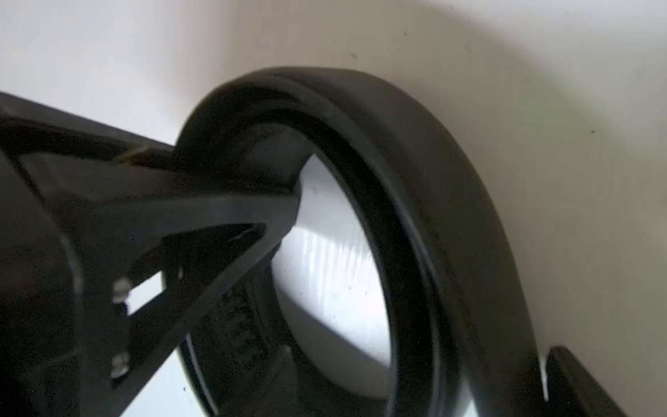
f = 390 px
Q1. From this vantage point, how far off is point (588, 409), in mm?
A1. 71

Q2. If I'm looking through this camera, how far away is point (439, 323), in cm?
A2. 8.8

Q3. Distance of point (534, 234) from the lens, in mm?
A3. 98

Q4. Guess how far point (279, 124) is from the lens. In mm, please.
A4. 105

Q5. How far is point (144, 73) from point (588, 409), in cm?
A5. 21.1

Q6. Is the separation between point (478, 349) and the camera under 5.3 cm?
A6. no

